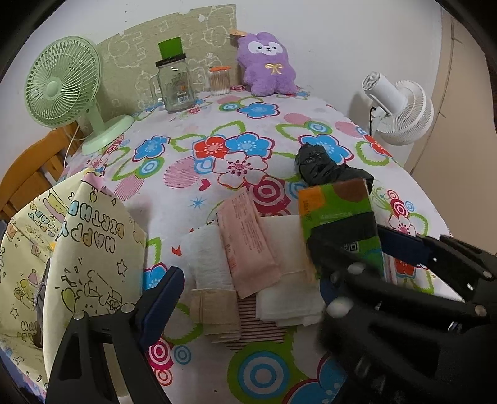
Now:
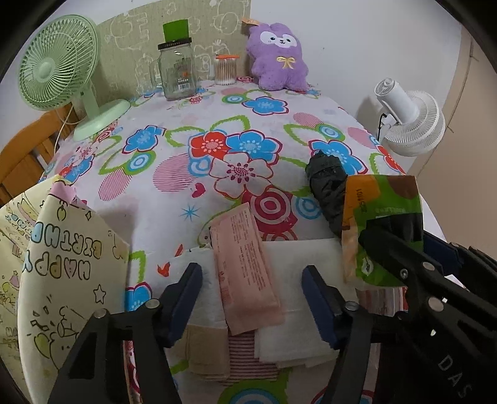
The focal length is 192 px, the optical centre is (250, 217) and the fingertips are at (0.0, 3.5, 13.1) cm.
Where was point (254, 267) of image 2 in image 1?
[253, 235]
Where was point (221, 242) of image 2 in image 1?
[225, 221]
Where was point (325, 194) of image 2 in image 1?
[313, 176]
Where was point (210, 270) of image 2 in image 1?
[217, 242]
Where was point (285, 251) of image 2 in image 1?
[280, 222]
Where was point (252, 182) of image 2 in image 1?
[250, 174]
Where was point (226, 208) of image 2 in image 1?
[229, 196]
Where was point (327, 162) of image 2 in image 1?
[313, 150]
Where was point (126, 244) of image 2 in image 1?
[144, 232]
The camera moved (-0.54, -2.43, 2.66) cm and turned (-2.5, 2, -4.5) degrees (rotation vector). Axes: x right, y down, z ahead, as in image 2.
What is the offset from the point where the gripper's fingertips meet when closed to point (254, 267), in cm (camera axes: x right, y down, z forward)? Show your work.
Match in image 1: (253, 235)
Lens distortion: small
Corrected for the turn = (253, 235) rotated by (2.5, -2, 4.5) degrees = (245, 227)
Disparity in y = 227 − 267 = -40 px
Pixels from centre = 227 − 217 = 10 px
Depth = (focal length × move down − pixels from centre × move ahead) / disparity = (192 × (-2.43) − 10 × 2.66) / (-40) = (-466.56 − 26.6) / (-40) = -493.16 / (-40) = 12.3 cm
Right of the camera = (x − centre x) × depth / focal length = (254 − 250) × 12.3 / 192 = 0.3 cm
Down from the camera = (y − centre y) × depth / focal length = (267 − 217) × 12.3 / 192 = 3.2 cm
From the fingertips = (right, down, depth) − fingertips = (0.3, 3.2, 12.3) − (0.0, 3.5, 13.1) = (0.3, -0.3, -0.8) cm
Between the fingers? yes
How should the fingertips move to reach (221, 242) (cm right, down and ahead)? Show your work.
Match in image 1: (225, 221)
Lens distortion: small
Corrected for the turn = (225, 221) rotated by (2.5, -2, 4.5) degrees = (218, 210)
Disparity in y = 210 − 242 = -32 px
Pixels from centre = 210 − 217 = -7 px
Depth = (focal length × move down − pixels from centre × move ahead) / disparity = (192 × (-2.43) − (-7) × 2.66) / (-32) = (-466.56 − (-18.62)) / (-32) = -447.94 / (-32) = 14.0 cm
Right of the camera = (x − centre x) × depth / focal length = (221 − 250) × 14.0 / 192 = -2.1 cm
Down from the camera = (y − centre y) × depth / focal length = (242 − 217) × 14.0 / 192 = 1.8 cm
From the fingertips = (right, down, depth) − fingertips = (-2.1, 1.8, 14.0) − (0.0, 3.5, 13.1) = (-2.1, -1.7, 0.9) cm
Between the fingers? maybe
